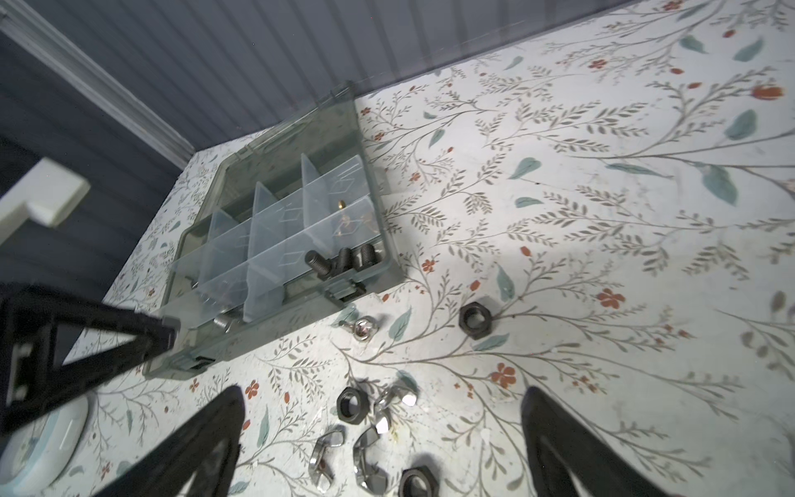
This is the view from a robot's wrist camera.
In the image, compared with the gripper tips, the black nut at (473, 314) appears higher.
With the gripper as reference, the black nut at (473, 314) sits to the right.
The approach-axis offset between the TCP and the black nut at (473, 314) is 4.7 in.
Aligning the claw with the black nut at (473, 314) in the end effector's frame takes 2.8 in to the right and 2.5 in down.
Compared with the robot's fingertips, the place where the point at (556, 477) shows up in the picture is lower.
